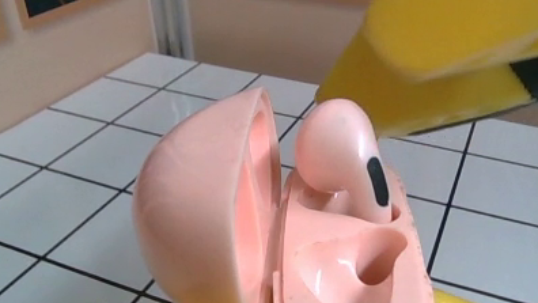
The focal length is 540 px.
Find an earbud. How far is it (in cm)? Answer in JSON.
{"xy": [337, 146], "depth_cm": 8.3}
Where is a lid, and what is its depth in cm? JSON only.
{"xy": [207, 193], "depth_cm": 6.9}
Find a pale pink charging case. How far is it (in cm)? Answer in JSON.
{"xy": [224, 243], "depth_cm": 6.7}
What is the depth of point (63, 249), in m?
0.450
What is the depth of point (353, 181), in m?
0.083
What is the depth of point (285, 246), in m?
0.077
